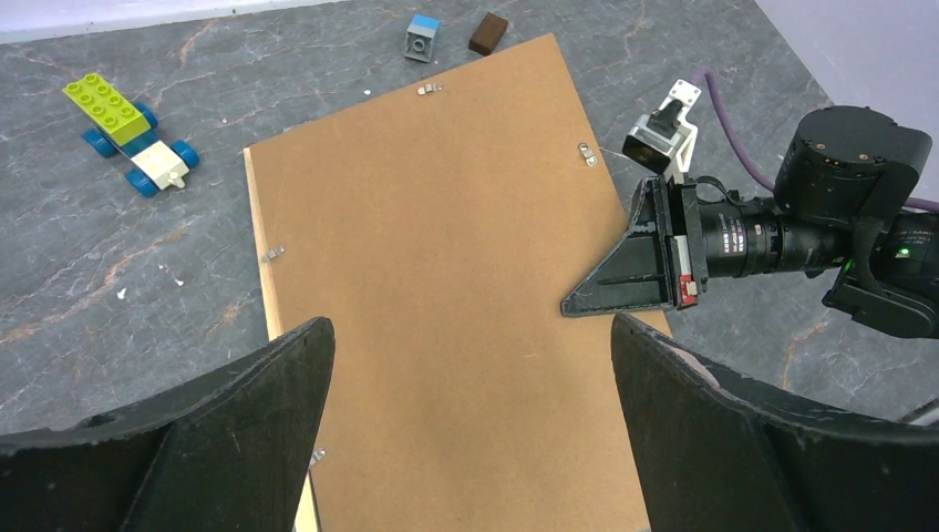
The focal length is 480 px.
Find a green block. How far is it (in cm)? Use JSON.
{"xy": [105, 105], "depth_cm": 42.1}
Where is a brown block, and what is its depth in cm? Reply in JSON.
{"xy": [484, 41], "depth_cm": 59.5}
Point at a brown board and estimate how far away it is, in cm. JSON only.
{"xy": [435, 205], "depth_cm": 41.0}
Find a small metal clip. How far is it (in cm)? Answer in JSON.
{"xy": [581, 146], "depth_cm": 39.9}
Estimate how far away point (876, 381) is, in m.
0.52
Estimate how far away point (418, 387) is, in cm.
38.9
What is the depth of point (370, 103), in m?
0.44
